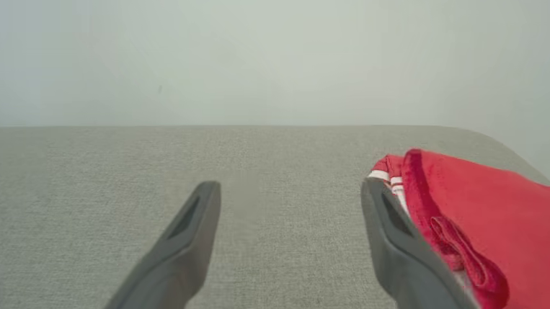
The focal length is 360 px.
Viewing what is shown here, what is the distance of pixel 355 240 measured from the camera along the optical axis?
0.263 meters

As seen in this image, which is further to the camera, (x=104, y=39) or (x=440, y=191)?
(x=104, y=39)

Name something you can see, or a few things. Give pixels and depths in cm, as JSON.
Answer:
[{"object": "pale wall", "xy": [303, 3], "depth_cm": 52.9}]

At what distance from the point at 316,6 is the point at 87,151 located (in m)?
0.365

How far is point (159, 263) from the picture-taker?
8.1 centimetres

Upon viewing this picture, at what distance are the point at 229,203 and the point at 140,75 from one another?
365 mm

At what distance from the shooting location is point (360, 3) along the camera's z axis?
0.527 m

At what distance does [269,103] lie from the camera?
597 mm

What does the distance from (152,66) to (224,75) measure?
11.0 centimetres

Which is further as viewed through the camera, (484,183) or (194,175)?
(194,175)

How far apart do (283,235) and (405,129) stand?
289mm

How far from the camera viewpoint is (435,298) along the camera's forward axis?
0.067 meters

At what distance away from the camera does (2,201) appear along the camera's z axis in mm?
300

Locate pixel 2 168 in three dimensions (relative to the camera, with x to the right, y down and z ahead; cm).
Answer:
(-25.2, 1.4, 34.4)

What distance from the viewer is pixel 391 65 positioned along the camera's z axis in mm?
564

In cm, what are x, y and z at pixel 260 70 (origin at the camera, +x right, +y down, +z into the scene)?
(-2.1, -13.1, 57.3)

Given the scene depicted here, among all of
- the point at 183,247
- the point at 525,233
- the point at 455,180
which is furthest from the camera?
the point at 455,180

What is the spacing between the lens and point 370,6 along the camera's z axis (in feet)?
1.733
